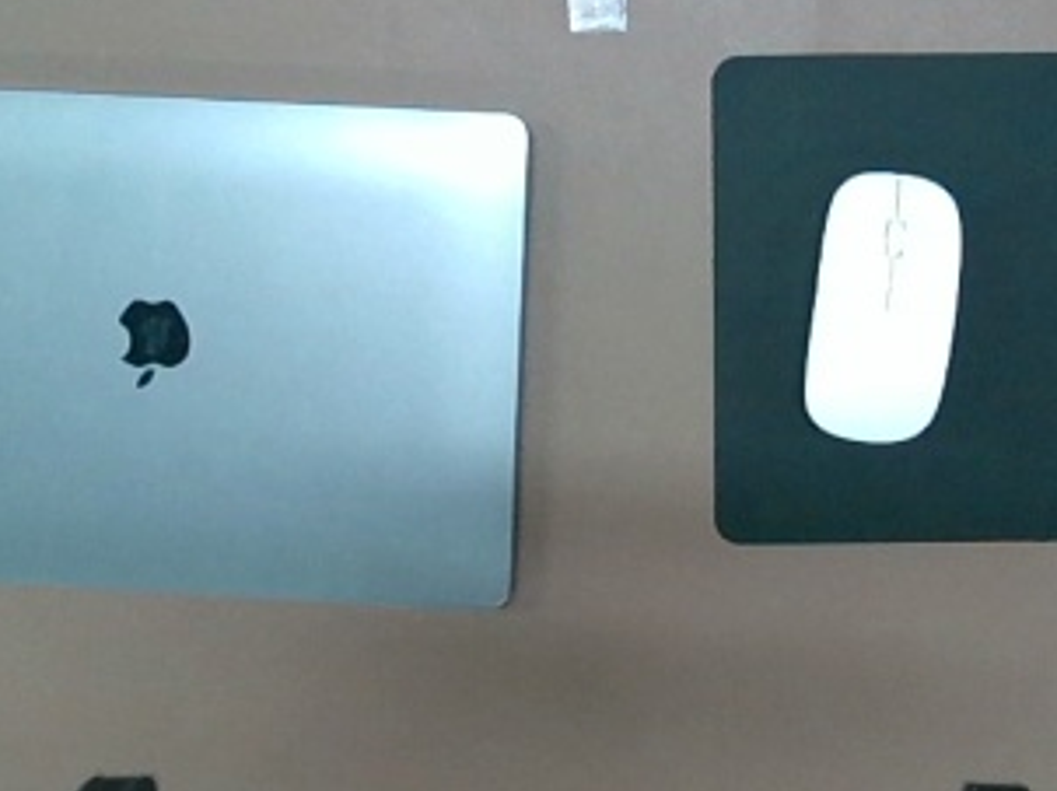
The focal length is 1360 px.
Prompt: If the mouse at pixel [887, 302] is struck on the side facing toward the laptop at pixel [166, 344], which way does it get knocked from the camera's view, left or right?
Response: right

Prompt: Facing the camera, which way do I nudge the laptop at pixel [166, 344] so it gets nearer the mouse at pixel [887, 302], my left or right?
Response: left

